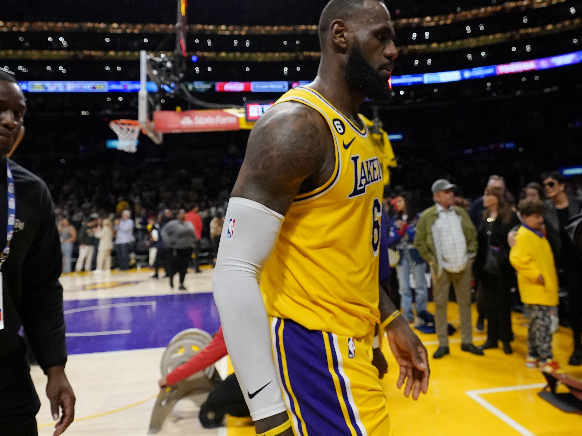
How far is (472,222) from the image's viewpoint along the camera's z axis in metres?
7.04

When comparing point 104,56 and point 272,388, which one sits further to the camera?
point 104,56

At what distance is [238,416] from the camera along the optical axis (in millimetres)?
4685

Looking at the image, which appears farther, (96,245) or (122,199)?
(122,199)

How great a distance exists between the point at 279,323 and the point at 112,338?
7092 mm

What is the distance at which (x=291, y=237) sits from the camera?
5.11 feet

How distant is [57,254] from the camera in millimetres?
2426

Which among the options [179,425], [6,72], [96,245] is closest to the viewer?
[6,72]

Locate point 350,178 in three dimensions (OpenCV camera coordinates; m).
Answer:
(0.19, -0.13, 1.56)

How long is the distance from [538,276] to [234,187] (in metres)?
5.05

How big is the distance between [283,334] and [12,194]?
1376 millimetres

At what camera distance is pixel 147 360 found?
6779 mm

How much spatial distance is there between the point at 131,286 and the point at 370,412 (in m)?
12.6

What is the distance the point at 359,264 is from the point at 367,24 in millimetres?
808

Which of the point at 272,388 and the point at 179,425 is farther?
the point at 179,425

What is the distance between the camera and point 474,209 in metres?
8.09

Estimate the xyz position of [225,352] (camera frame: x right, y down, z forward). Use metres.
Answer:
(-0.57, 1.18, 4.59)

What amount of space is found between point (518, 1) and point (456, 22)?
3597 millimetres

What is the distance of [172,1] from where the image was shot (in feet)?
97.7

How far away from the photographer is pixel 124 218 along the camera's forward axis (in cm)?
1609

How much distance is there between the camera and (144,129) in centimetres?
997

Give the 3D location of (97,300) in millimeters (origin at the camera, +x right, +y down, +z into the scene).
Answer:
(-4136, 1749, 11283)

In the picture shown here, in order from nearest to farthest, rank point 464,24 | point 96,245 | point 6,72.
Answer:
point 6,72 < point 96,245 < point 464,24
